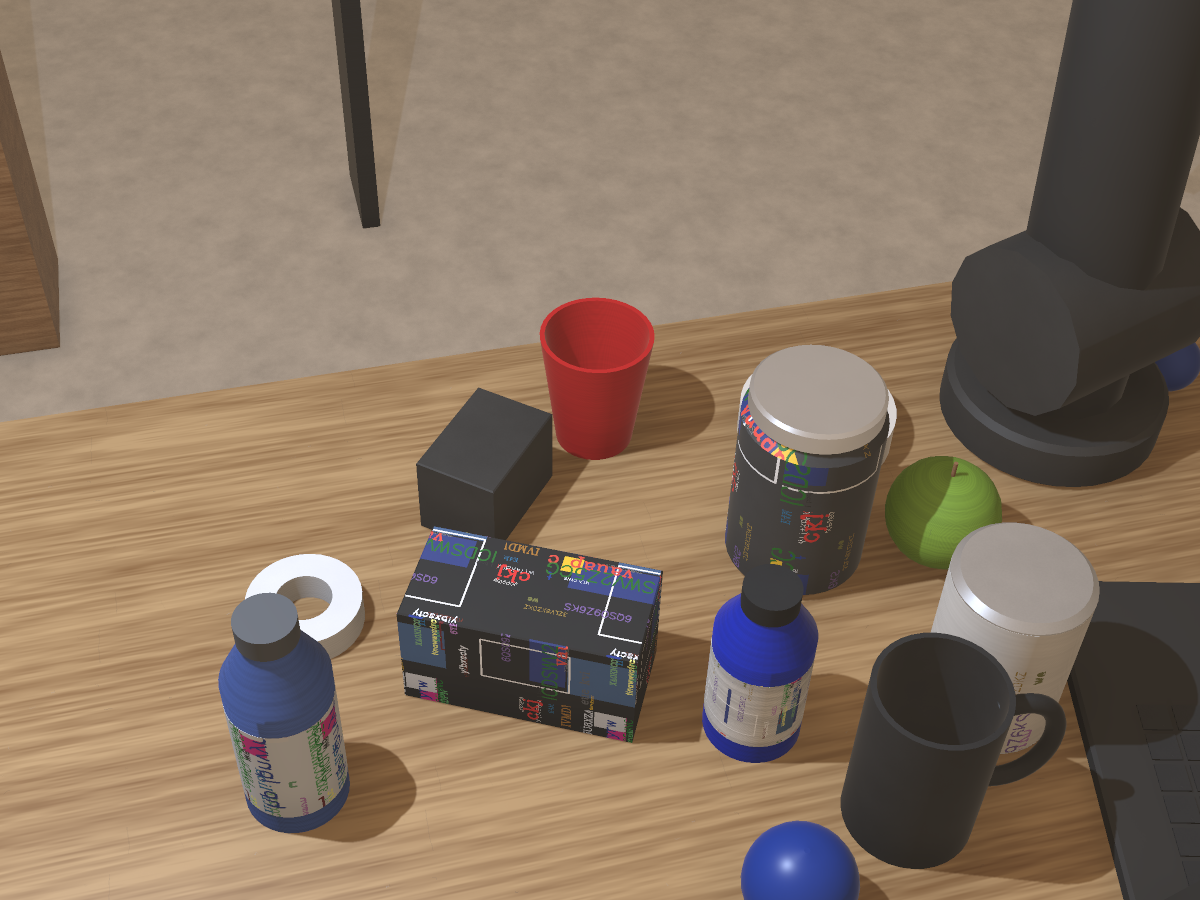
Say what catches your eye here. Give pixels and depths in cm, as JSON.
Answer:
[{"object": "can", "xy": [1021, 609], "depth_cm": 76.8}, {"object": "box", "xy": [530, 633], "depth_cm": 79.8}]

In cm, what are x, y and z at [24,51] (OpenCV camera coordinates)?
(-112.7, -78.1, 306.8)

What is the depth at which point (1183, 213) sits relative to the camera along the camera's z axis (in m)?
0.938

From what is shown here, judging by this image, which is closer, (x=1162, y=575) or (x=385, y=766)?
(x=385, y=766)

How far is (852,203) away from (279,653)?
2222 mm

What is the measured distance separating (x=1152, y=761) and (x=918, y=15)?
105.66 inches

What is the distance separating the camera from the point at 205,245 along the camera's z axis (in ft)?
8.702

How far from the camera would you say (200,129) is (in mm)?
2895

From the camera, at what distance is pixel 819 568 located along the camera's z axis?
891 mm

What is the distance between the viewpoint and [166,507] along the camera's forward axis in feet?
3.115

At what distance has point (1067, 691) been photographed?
0.870m

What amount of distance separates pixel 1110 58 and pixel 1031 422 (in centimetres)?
24.2

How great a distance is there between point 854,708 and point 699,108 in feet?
7.463

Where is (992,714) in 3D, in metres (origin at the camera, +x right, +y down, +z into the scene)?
(0.191, 0.129, 0.764)

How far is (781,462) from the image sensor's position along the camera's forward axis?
32.95 inches

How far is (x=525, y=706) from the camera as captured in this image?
836 mm

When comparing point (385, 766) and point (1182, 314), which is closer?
point (385, 766)

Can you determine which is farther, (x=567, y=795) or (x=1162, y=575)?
(x=1162, y=575)
